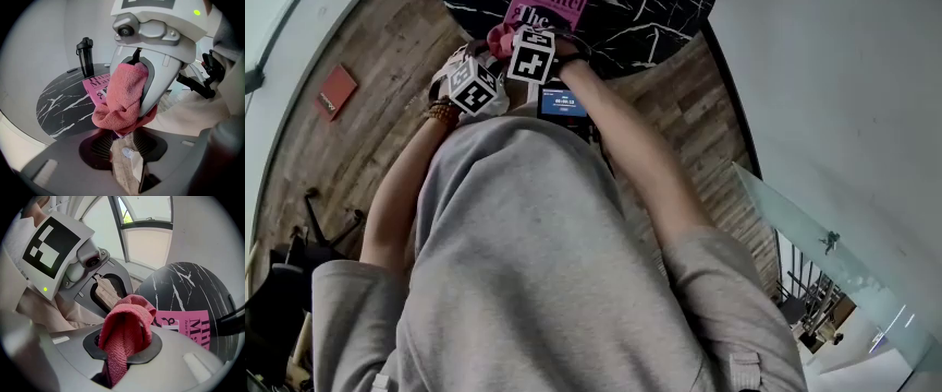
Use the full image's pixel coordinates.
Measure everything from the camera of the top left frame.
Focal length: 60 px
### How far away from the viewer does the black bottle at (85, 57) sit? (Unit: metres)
0.237 m.

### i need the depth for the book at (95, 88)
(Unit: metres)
0.173 m.

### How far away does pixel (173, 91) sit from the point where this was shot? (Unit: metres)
1.387 m.

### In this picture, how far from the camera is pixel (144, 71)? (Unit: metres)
0.070 m.

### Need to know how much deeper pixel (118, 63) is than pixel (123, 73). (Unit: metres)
0.031 m.

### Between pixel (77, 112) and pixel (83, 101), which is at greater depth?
Pixel (83, 101).

